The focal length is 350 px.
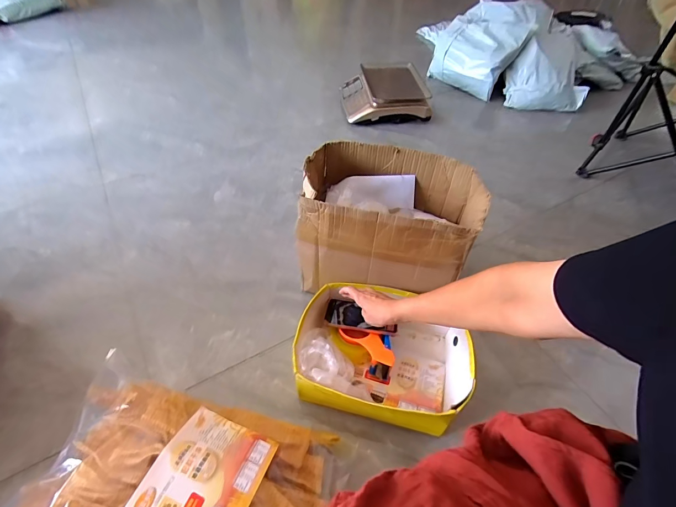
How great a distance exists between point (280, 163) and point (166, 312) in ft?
2.097

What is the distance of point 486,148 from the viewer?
1303 millimetres

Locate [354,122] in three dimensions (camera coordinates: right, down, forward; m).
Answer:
(0.066, -0.517, 1.363)

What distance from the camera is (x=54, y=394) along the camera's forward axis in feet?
2.178

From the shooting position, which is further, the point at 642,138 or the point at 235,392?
the point at 642,138

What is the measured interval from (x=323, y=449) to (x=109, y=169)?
1100mm

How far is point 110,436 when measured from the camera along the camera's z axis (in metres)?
0.504

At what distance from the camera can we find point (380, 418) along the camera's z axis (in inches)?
25.74

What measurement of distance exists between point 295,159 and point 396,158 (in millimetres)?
565

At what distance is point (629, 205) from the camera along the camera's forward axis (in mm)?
1301

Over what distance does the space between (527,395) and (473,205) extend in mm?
432

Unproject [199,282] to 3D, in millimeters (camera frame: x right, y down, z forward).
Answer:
(-351, 74, 878)

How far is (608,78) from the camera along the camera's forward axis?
4.960ft

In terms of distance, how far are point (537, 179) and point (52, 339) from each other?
4.863ft

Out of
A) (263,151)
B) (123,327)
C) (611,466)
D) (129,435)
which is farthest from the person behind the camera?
(263,151)

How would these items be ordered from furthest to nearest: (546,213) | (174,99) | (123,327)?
(174,99), (546,213), (123,327)

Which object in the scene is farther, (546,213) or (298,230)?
(546,213)

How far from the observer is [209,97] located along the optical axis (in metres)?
1.424

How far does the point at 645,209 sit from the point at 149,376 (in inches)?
67.78

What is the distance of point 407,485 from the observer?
30.2 centimetres

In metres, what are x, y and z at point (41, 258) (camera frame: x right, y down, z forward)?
(-0.766, 0.012, 0.894)

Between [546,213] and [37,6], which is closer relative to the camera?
[546,213]

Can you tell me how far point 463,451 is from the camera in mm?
352
